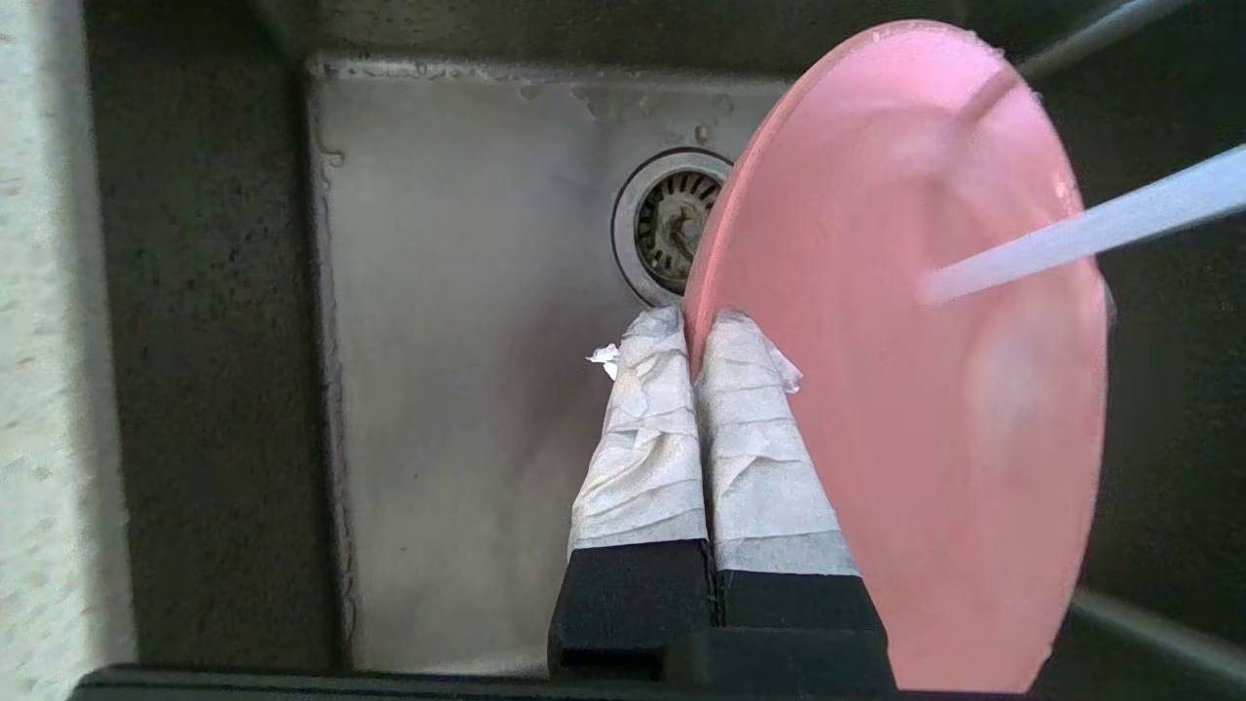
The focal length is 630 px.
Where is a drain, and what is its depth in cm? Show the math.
Location: (673, 188)
Edges: (634, 289), (686, 150)
Size in the image = sqrt((686 - 634)^2 + (289 - 150)^2) = 148 px
True size: about 11.5 cm
Distance from the camera = focal length * true size / size in the image = 630 * 11.5 / 148 = 49.0 cm
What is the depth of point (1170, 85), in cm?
37.9
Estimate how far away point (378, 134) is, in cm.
40.9
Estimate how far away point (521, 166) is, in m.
0.438
